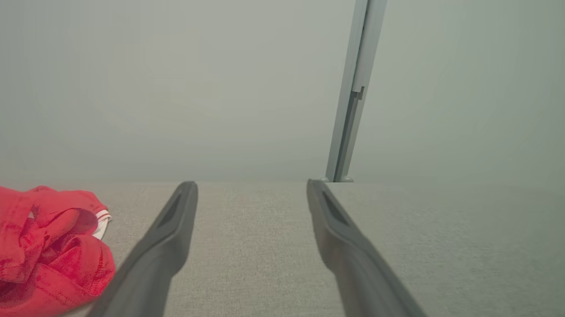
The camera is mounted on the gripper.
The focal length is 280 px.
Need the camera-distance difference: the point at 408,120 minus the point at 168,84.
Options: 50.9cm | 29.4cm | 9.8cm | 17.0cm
17.0cm
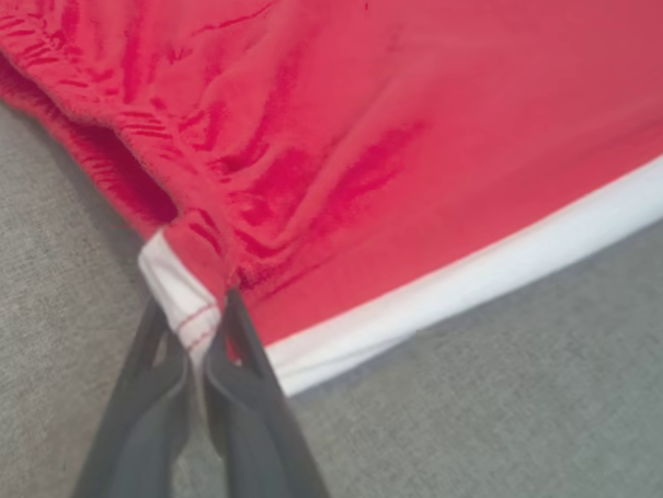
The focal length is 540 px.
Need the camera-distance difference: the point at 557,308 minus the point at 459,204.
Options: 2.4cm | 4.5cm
4.5cm
